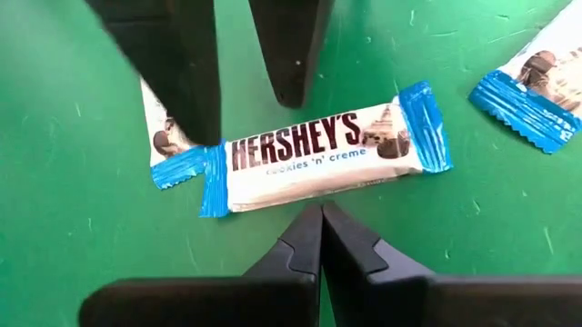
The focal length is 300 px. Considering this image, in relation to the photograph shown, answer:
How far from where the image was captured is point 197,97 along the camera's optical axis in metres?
0.072

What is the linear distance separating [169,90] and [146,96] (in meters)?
0.068

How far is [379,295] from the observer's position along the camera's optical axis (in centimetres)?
5.2

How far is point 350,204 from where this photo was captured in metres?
0.097

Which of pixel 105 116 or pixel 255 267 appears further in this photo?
pixel 105 116

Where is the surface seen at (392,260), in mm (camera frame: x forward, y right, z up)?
(64, 21, -21)

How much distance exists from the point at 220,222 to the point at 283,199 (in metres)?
0.024

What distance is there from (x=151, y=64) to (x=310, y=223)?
0.057m

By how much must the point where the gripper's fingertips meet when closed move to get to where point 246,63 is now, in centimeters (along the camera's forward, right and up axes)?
(1.3, -3.1, 6.0)

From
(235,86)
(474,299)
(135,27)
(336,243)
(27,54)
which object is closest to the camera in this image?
(474,299)

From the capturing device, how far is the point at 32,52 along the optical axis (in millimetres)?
144

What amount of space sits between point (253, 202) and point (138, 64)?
0.054 meters

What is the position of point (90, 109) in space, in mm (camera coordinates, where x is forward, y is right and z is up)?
(131, -92, 25)

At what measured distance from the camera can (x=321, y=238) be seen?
0.084 meters

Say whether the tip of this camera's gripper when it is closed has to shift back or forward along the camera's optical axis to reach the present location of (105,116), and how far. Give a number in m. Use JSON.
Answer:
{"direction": "forward", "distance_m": 0.020}

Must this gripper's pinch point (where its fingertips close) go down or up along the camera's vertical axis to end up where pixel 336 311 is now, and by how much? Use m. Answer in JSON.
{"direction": "down", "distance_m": 0.023}

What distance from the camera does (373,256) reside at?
6.6 cm

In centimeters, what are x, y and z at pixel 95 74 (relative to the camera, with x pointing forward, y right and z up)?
(13.5, -9.3, 4.2)

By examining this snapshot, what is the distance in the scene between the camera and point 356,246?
2.79 inches

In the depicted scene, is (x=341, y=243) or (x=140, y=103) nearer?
(x=341, y=243)

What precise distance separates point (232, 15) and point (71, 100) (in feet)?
0.273

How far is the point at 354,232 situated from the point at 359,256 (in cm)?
1.3

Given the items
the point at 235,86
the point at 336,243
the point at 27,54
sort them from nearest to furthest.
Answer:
the point at 336,243 → the point at 235,86 → the point at 27,54

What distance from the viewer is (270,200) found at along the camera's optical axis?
0.100m

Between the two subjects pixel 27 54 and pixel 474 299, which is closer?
pixel 474 299

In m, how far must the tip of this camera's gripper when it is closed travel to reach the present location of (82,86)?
0.124

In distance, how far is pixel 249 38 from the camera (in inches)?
4.91
